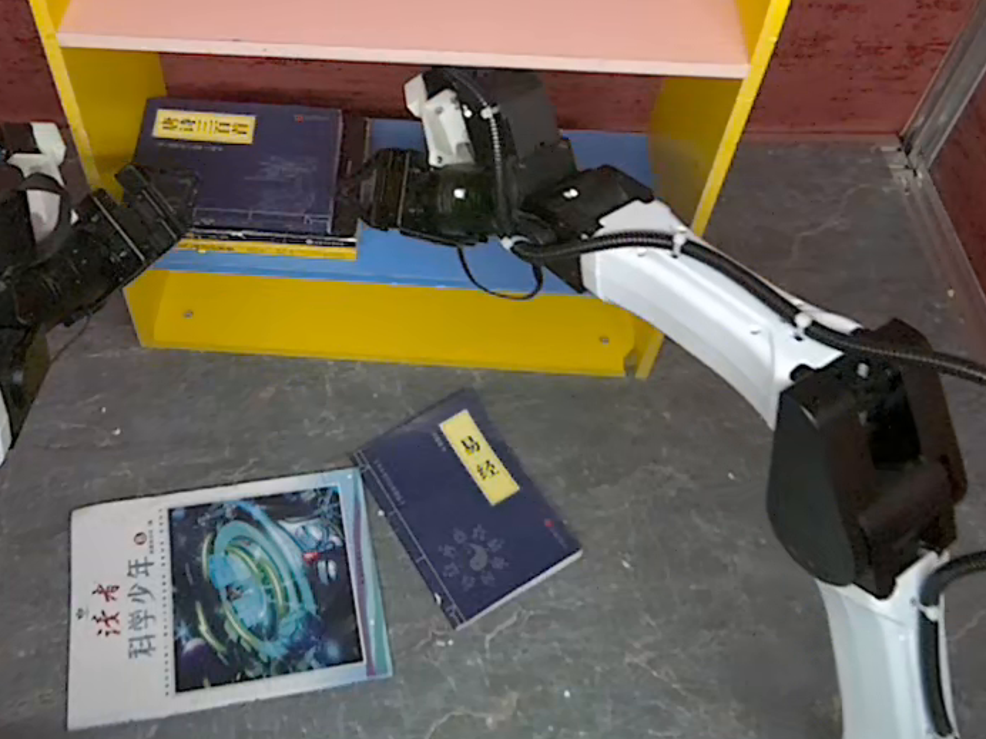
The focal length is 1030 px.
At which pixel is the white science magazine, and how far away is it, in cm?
(208, 597), 88.0 cm
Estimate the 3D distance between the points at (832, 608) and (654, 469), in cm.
35.9
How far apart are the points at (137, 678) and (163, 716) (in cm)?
4.0
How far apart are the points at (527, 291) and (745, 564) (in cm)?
34.0
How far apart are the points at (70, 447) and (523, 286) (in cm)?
47.1
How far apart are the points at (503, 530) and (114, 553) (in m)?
0.342
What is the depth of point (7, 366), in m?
0.610
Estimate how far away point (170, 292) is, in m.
1.084
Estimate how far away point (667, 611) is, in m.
0.883
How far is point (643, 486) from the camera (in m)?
0.960
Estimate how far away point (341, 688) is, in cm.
83.9
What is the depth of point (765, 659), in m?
0.865
